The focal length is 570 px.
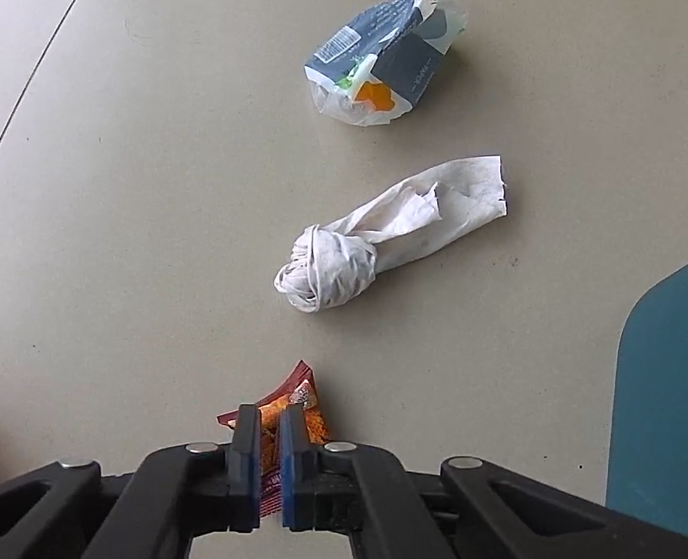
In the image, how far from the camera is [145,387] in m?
0.319

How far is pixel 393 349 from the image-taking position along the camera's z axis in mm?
334

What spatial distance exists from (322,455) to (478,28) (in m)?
0.379

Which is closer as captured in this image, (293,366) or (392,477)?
(392,477)

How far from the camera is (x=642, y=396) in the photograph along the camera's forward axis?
0.926 feet

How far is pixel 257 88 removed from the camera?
37.0cm

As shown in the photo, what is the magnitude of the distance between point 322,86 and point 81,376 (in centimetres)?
23.6

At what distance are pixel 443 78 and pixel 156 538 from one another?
371 millimetres

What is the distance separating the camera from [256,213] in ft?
1.143

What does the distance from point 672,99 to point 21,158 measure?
19.71 inches

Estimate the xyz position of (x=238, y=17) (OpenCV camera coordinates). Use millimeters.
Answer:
(-74, -193, 384)

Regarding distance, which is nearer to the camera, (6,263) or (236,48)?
(6,263)

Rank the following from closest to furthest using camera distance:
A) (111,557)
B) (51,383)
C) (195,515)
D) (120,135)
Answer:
(111,557)
(195,515)
(51,383)
(120,135)

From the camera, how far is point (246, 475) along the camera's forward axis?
0.327ft

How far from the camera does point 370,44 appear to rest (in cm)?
35.4

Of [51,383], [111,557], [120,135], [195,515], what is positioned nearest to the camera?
[111,557]

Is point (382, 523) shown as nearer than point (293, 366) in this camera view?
Yes

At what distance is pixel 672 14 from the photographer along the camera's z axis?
0.419 meters

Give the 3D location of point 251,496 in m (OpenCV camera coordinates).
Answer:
(-0.016, 0.038, 0.094)

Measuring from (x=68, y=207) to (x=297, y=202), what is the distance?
0.151 meters

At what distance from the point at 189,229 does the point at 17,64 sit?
0.206 m

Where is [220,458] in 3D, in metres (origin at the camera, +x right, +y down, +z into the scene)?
(-0.023, 0.034, 0.103)

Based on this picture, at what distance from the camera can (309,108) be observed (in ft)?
1.210
